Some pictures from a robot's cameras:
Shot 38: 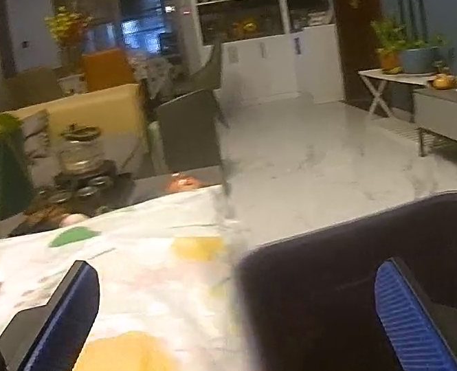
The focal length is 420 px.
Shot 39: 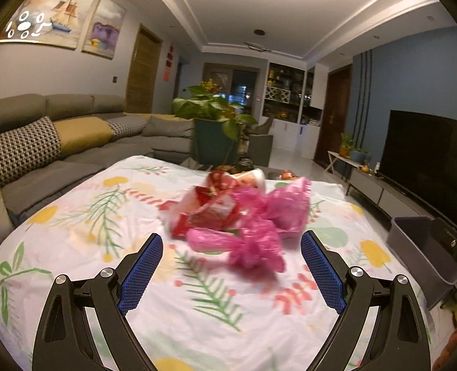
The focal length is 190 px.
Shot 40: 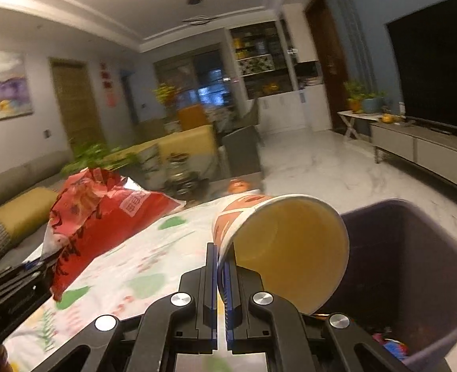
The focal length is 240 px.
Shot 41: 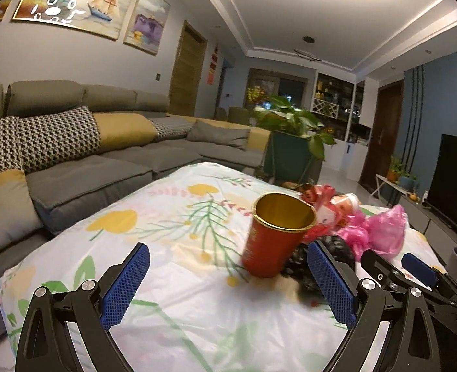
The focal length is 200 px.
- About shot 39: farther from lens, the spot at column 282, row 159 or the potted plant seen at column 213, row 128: The spot at column 282, row 159
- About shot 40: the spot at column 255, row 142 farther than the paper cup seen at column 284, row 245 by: 2.13 m
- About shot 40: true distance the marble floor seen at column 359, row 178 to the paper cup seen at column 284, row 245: 2.00 m
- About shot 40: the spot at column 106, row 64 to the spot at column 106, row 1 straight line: 1.55 m
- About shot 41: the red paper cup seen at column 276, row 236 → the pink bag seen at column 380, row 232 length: 0.22 m
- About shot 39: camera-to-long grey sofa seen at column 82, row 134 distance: 1.09 m
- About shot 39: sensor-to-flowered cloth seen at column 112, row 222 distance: 0.24 m
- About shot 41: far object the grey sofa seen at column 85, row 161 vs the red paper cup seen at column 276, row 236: The grey sofa
